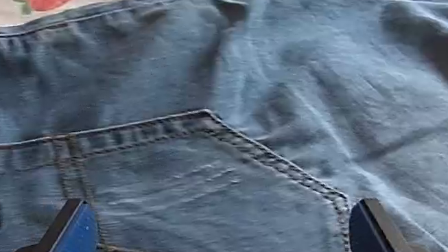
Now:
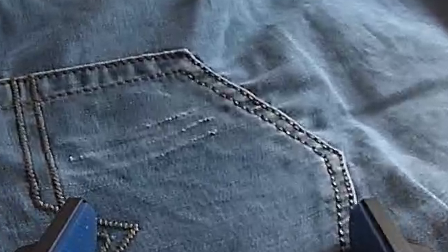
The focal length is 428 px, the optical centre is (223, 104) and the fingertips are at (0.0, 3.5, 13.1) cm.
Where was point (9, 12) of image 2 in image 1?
[44, 73]
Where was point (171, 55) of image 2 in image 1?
[195, 115]
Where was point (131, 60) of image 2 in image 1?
[159, 120]
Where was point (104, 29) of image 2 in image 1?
[133, 91]
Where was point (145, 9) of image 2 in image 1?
[168, 71]
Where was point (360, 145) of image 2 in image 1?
[363, 189]
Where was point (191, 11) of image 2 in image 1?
[210, 72]
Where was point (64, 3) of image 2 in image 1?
[94, 65]
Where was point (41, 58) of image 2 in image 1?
[78, 118]
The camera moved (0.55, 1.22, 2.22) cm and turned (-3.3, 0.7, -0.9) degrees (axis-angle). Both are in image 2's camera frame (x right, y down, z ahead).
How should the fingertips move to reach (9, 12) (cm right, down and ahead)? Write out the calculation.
Same point in image 1: (44, 73)
Lens distortion: too large to triangulate
Depth ≈ 16.2 cm
Right of the camera ≈ -9.0 cm
Down from the camera ≈ -3.9 cm
Offset = (right, down, depth) - fingertips = (-9.0, -3.9, 16.2) - (0.0, 3.5, 13.1) = (-9.0, -7.4, 3.1) cm
Between the fingers? no
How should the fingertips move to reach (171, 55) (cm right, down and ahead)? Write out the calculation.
Same point in image 1: (195, 115)
Lens distortion: small
With the camera's turn undone = (195, 115) rotated by (3.3, -0.7, 0.9) degrees = (190, 90)
Shift in y = 90 - 55 = 35 px
Pixels from centre = 90 - 104 = -14 px
Depth = (focal length × move down - pixels from centre × move ahead) / shift = (428 × 1.22 - (-14) × 2.22) / 35 = (522.16 - (-31.08)) / 35 = 553.24 / 35 = 15.8 cm
Right of the camera = (x - centre x) × depth / focal length = (171 - 223) × 15.8 / 428 = -1.9 cm
Down from the camera = (y - centre y) × depth / focal length = (55 - 104) × 15.8 / 428 = -1.8 cm
Offset = (right, down, depth) - fingertips = (-1.9, -1.8, 15.8) - (0.0, 3.5, 13.1) = (-1.9, -5.3, 2.7) cm
Between the fingers? no
